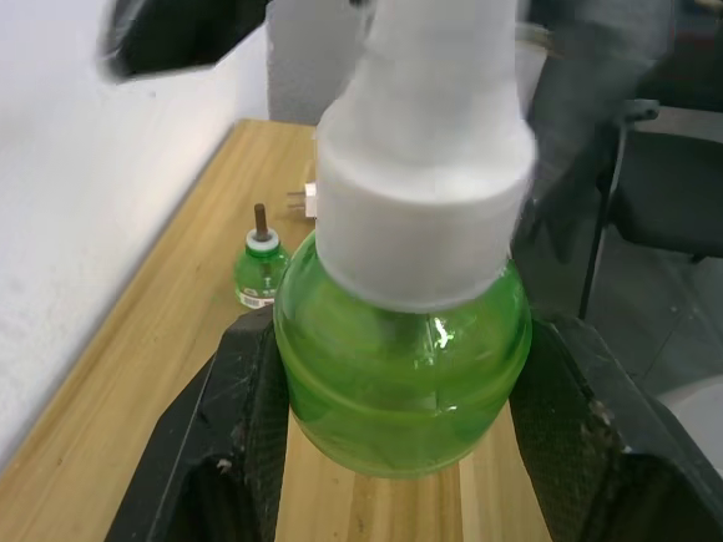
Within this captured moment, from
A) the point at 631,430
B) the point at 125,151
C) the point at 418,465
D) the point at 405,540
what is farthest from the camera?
the point at 125,151

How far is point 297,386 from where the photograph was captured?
0.249 feet

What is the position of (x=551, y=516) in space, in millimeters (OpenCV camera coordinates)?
(28, 36, 72)

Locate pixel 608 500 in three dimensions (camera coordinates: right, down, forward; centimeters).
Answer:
(3.1, 2.9, 6.1)

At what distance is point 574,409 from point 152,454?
0.055 m

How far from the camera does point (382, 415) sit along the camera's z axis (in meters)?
0.069

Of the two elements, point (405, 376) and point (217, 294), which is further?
point (217, 294)

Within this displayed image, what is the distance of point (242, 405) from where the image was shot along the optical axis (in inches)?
2.49

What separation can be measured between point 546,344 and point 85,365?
1.019 feet

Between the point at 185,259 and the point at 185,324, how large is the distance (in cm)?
7.4

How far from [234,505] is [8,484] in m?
0.261

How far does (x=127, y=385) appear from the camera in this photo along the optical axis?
0.972ft

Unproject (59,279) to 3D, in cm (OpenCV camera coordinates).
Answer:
(-18.1, 0.5, 29.1)

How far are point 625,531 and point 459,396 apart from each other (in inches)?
1.01

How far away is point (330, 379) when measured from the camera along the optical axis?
0.070 meters

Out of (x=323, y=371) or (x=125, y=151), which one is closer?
(x=323, y=371)

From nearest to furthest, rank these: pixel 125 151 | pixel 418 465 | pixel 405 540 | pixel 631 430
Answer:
pixel 631 430
pixel 418 465
pixel 405 540
pixel 125 151

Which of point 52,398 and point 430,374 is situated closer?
point 430,374

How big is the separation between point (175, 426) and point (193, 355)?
27.2cm

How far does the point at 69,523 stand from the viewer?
23.3 cm

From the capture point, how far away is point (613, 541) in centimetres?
6.3

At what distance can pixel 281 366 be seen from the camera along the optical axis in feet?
0.256

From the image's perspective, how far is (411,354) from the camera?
0.066 m
